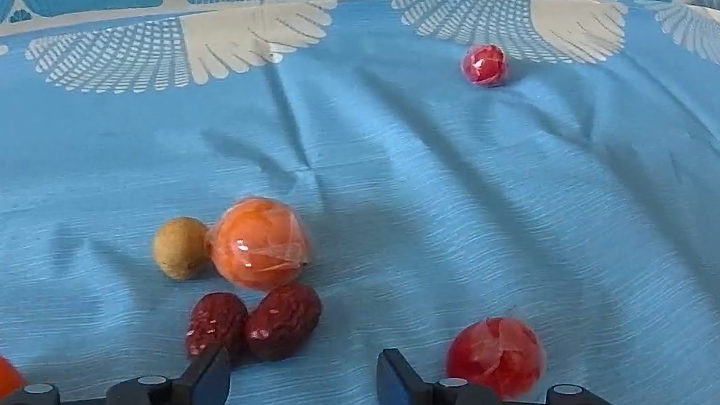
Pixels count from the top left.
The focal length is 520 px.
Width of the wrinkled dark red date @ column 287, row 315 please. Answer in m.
approx. 0.020 meters
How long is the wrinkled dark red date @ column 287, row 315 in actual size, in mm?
approx. 32 millimeters
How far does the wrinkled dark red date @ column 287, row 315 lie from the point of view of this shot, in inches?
approx. 7.0 inches
